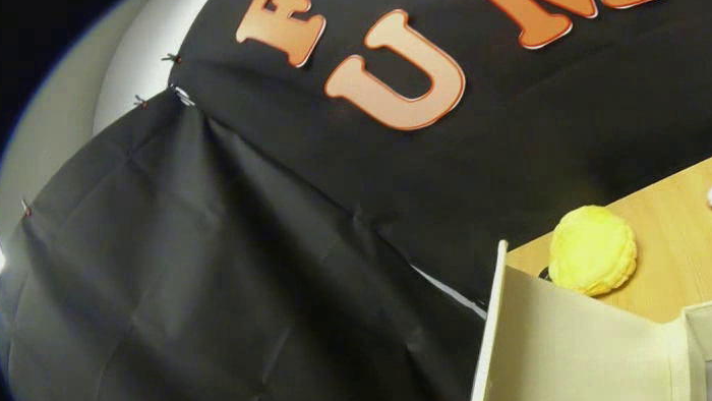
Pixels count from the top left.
* **the surface at (330, 107)-the surface at (440, 33) closer to camera:** surface at (440, 33)
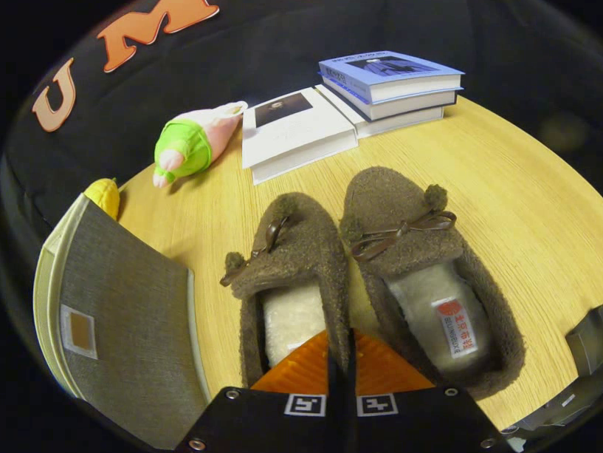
* **the surface at (198, 207)-the surface at (257, 66) closer to camera:** surface at (198, 207)
